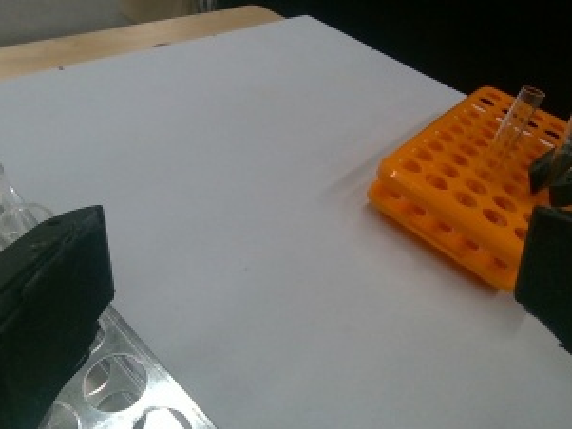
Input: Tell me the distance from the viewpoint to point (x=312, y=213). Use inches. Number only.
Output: 12
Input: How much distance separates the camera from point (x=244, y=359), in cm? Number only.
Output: 22
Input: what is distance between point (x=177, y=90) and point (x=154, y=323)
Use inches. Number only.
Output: 10
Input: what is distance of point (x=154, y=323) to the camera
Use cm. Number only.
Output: 22
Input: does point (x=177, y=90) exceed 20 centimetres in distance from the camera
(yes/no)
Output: Yes.
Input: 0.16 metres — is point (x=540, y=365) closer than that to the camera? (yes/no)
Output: No.
